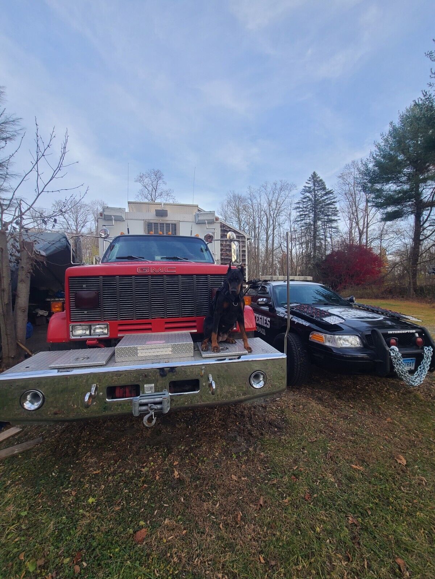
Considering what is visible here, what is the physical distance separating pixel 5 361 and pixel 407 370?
5995 millimetres

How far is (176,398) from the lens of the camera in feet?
7.35

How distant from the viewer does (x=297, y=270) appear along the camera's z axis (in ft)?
103

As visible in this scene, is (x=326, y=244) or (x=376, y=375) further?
(x=326, y=244)

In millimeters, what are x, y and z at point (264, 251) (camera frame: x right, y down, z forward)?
(6246, -5128, 36469)

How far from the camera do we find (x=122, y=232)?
6344 millimetres

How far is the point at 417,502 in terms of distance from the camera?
6.85ft

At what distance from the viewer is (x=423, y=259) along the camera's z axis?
66.5 feet

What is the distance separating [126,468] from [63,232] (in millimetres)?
3933

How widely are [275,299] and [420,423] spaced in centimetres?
271

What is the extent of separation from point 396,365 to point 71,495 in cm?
360

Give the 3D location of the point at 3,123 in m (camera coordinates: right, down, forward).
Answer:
(-4.09, -3.17, 5.18)

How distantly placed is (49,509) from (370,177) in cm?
2398

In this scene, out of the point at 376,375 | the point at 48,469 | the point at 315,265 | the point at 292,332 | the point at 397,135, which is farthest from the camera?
the point at 315,265

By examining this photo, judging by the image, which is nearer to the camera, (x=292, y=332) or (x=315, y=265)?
(x=292, y=332)

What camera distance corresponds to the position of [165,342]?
247 cm

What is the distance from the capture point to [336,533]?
1.84m

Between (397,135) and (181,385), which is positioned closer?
(181,385)

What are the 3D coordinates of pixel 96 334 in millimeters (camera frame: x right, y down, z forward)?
(-1218, 450, 2732)

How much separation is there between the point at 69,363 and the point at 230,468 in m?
1.66

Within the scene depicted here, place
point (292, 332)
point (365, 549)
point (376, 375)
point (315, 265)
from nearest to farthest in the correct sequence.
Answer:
point (365, 549)
point (376, 375)
point (292, 332)
point (315, 265)

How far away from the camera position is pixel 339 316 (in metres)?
4.05

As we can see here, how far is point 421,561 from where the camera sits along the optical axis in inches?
65.9
